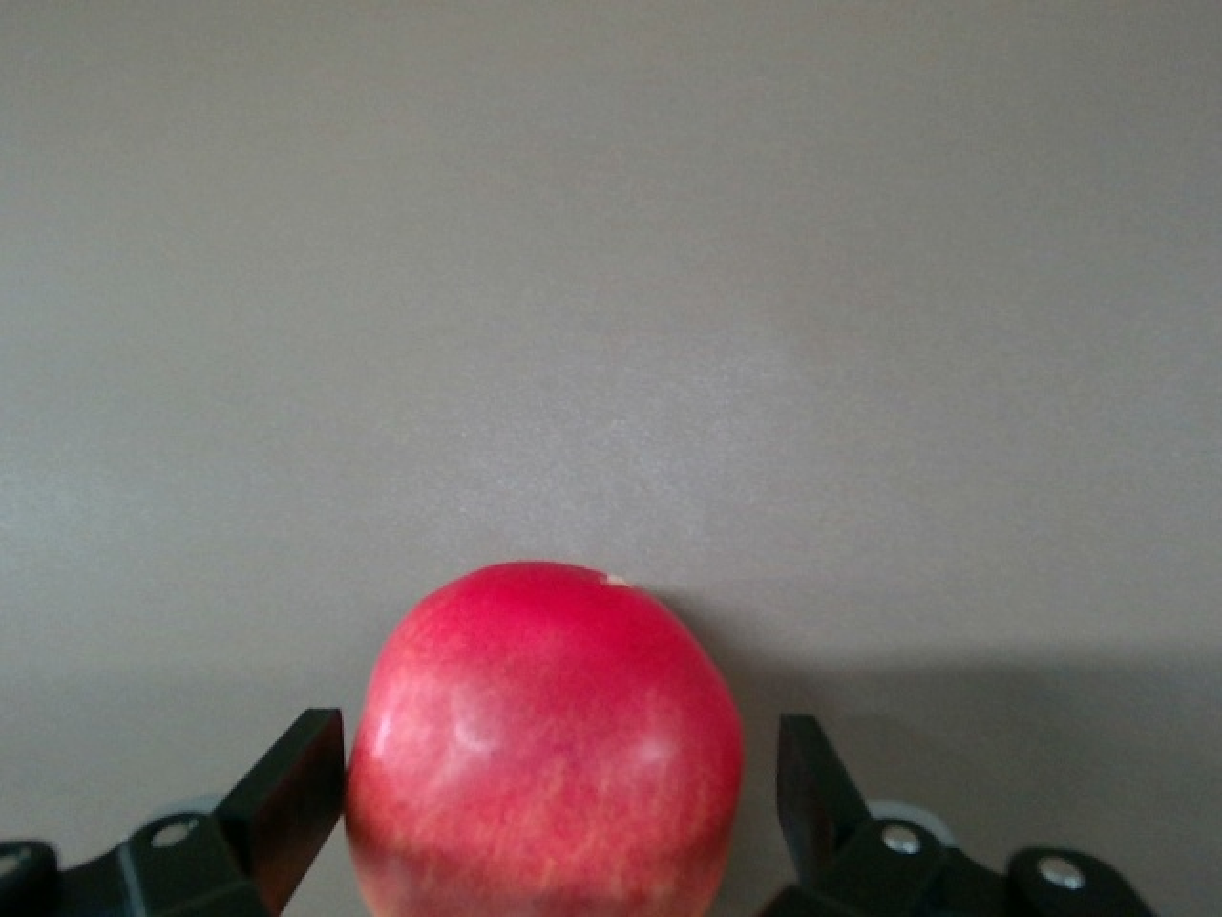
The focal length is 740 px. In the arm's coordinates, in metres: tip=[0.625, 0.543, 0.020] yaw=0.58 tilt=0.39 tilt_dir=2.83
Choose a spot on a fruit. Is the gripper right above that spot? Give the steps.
Fruit: at (545, 736)
Where the gripper would land: (567, 730)
Offset right in the picture: about 0.012 m, after correcting for the viewing angle (in raw pixels, the point is left of the landing spot)
Offset up in the picture: about 0.008 m
Picture right, in the arm's axes = (cos(yaw), sin(yaw)) = (cos(0.58), sin(0.58)) = (0.836, 0.548)
Picture up, in the arm's axes = (-sin(yaw), cos(yaw)) = (-0.548, 0.836)
Move = offset right * picture right + offset up * picture up = 0.012 * (0.836, 0.548) + 0.008 * (-0.548, 0.836) = (0.006, 0.013) m
Goal = tip + move = (0.625, 0.543) + (0.006, 0.013) = (0.631, 0.556) m
Length of the move = sqrt(0.006^2 + 0.013^2) = 0.014 m
Lined up (within 0.02 m)? 0.014 < 0.02, so yes
